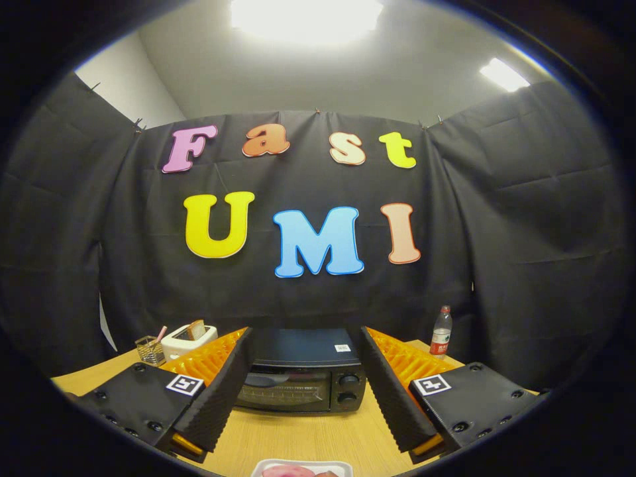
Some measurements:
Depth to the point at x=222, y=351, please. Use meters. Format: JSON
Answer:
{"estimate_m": 0.10}
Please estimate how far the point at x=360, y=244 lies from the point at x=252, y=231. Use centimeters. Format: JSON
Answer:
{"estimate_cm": 47}
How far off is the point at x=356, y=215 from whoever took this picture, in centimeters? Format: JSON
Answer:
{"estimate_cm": 95}
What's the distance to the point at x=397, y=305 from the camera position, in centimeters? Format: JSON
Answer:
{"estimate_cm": 87}
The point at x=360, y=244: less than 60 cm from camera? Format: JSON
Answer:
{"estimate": false}
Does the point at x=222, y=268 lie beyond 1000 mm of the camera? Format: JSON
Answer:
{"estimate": false}
